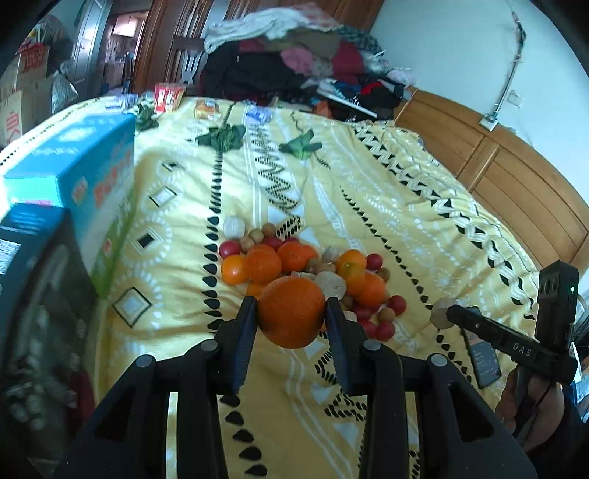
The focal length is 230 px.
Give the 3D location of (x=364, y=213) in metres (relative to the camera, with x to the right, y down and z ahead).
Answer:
(0.160, -0.073, 0.492)

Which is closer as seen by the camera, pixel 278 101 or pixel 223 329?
pixel 223 329

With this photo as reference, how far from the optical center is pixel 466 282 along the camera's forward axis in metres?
0.368

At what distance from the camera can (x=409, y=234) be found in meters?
0.492

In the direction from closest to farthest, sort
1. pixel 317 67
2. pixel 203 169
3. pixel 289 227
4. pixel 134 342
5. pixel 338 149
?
pixel 134 342 < pixel 289 227 < pixel 203 169 < pixel 338 149 < pixel 317 67

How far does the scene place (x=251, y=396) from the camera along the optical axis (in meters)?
0.165

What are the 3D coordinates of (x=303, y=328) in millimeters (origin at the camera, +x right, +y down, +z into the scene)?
(4, 38, 98)

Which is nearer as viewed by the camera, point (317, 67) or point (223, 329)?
point (223, 329)

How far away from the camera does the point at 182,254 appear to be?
10.03 inches

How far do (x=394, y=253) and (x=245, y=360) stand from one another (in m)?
0.381

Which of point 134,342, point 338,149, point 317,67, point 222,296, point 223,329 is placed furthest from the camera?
point 317,67

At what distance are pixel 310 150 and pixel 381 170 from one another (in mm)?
305

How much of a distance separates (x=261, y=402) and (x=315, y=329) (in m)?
0.122

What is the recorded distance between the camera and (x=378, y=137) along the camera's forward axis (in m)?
0.910

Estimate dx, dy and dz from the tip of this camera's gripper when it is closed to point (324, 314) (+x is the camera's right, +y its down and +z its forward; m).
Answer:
(0.015, -0.001, -0.024)

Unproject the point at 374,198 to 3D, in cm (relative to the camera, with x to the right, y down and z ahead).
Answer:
(21.4, -12.4, 56.6)

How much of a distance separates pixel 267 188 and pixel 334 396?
38.7 cm

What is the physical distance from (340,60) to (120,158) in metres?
1.482

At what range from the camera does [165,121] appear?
577 mm

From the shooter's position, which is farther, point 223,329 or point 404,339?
point 404,339

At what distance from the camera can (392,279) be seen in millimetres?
347

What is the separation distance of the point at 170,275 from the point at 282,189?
307 mm

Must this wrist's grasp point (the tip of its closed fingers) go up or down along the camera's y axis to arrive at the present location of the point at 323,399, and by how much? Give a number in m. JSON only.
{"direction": "down", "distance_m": 0.113}

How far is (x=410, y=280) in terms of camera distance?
13.74 inches

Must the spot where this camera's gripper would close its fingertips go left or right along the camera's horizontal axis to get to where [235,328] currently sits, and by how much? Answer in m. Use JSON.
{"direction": "left", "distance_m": 0.024}

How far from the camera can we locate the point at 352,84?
3.889 ft

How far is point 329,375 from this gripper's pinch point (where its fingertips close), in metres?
0.125
